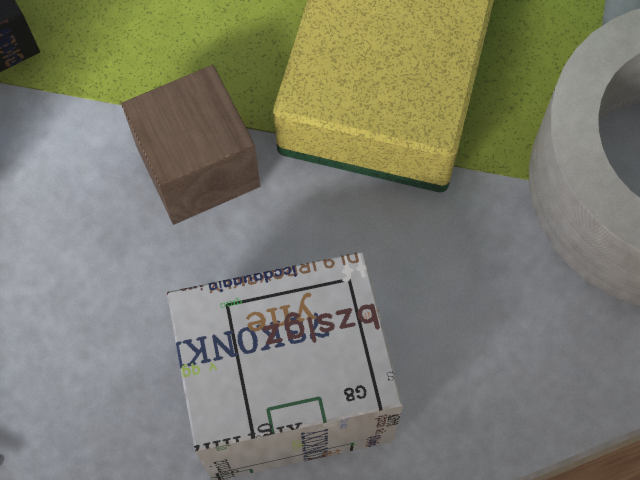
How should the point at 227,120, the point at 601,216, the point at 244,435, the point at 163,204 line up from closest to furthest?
the point at 244,435 < the point at 601,216 < the point at 227,120 < the point at 163,204

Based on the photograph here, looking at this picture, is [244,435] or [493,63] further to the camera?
[493,63]

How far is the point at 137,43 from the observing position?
47.6cm

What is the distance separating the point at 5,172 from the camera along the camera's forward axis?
1.493ft

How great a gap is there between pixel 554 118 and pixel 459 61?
0.154ft

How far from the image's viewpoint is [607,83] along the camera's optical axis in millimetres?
413

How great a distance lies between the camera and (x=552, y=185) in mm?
415

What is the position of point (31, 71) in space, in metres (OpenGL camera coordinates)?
(-0.124, 0.073, -0.471)

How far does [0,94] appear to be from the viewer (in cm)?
46.9

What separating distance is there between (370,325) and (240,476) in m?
0.086

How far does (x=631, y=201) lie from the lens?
15.54 inches

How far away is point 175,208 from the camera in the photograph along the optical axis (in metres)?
0.431

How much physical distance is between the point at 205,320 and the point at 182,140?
0.082 m

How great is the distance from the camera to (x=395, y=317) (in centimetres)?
43.1

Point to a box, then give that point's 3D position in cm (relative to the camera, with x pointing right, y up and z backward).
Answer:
[285, 366], at (-1.1, -4.2, -36.1)

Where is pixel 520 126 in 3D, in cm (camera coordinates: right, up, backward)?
(8.4, 4.8, -46.0)

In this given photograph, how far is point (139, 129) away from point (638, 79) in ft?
0.658

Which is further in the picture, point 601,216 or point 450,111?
point 450,111
